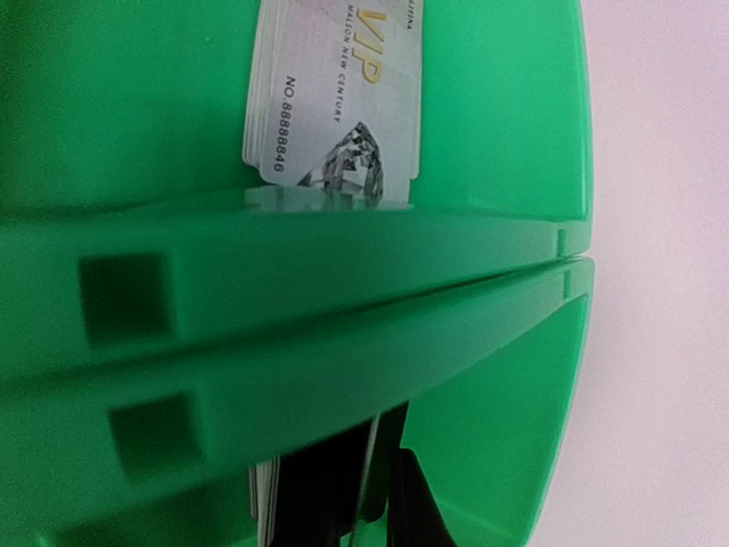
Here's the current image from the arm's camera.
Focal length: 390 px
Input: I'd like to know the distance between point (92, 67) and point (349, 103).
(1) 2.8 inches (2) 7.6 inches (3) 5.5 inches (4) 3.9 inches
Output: 1
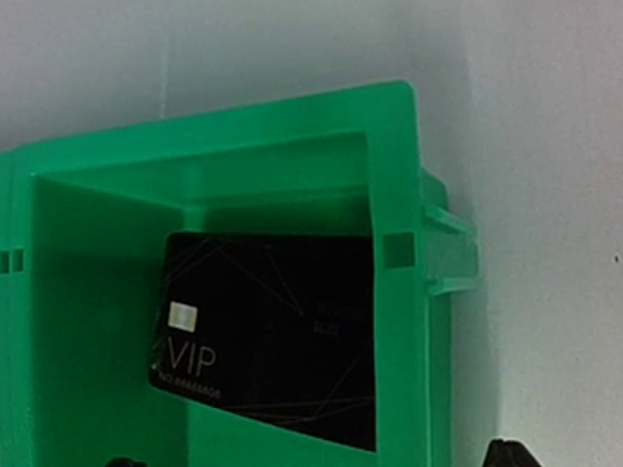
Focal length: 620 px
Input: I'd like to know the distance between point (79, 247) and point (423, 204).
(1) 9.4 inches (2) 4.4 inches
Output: 2
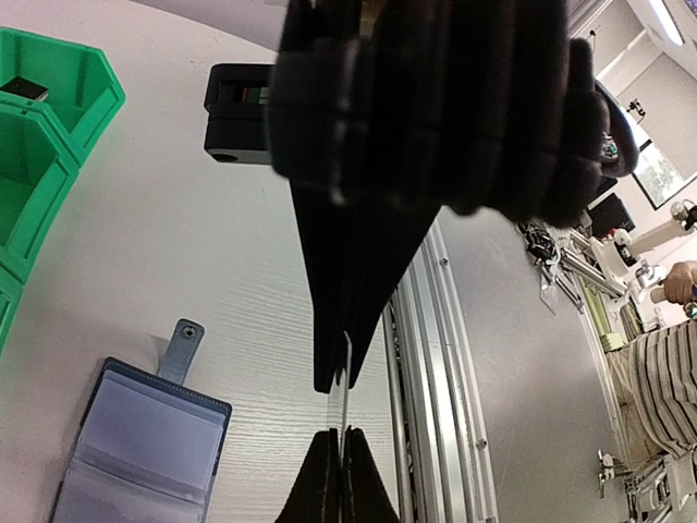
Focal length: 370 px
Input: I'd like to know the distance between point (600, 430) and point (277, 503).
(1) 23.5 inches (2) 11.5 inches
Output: 1
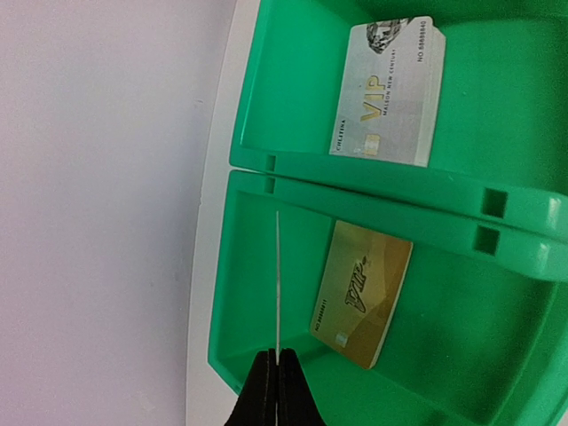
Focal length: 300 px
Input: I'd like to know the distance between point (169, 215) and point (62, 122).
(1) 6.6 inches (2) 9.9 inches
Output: 1
